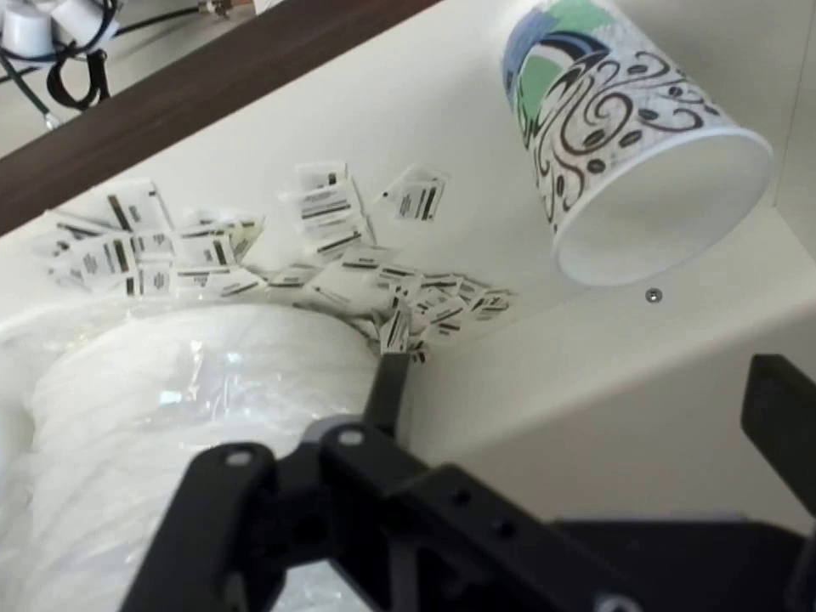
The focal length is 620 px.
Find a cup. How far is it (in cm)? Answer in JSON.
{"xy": [653, 172], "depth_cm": 21.7}
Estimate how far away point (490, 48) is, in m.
0.288
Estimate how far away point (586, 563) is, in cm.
7.5
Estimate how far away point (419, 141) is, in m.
0.323
